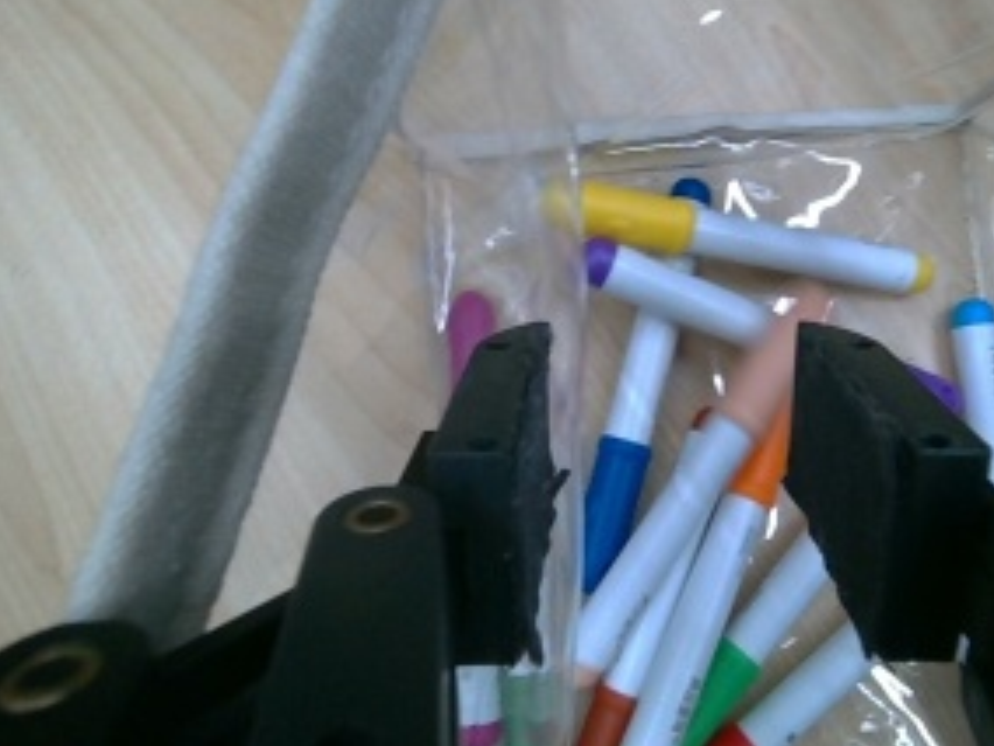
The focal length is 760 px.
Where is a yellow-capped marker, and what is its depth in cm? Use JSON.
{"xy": [743, 243], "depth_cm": 23.6}
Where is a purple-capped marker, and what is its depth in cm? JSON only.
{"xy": [680, 299], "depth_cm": 23.3}
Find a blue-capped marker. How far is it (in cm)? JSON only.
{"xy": [985, 369], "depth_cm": 24.7}
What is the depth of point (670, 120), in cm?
26.6
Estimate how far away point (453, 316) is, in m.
0.24
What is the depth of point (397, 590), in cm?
6.2
